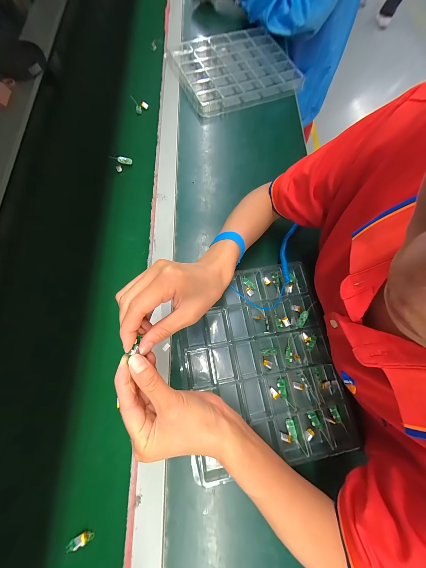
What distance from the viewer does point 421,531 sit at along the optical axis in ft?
0.591

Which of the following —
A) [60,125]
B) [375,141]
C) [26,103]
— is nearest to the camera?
[375,141]

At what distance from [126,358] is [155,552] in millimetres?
288

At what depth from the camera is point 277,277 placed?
39.7cm

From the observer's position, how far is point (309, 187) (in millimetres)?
289

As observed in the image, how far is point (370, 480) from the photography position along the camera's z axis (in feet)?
0.762

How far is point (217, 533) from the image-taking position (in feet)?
0.934

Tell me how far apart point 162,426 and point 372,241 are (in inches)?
10.25

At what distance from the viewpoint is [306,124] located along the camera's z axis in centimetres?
88.1

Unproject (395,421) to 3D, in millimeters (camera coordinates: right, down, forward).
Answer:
(182, 136, 214)

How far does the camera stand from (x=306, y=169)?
0.947 ft

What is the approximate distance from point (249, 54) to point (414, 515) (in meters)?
0.901

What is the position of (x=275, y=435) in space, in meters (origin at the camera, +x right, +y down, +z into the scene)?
(0.095, 0.230, 0.327)

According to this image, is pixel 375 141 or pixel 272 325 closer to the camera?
pixel 375 141

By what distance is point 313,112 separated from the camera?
842 millimetres

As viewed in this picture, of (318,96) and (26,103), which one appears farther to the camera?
(318,96)

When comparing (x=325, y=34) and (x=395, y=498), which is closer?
(x=395, y=498)

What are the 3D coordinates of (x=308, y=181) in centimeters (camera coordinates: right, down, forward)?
(12.7, -13.6, 28.7)

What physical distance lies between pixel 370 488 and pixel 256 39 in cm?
95.8

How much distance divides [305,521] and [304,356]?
7.55 inches

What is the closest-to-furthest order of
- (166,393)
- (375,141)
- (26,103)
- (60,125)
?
(166,393)
(375,141)
(26,103)
(60,125)

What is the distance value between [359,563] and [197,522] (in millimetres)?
191

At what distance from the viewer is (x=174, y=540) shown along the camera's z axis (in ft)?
0.923
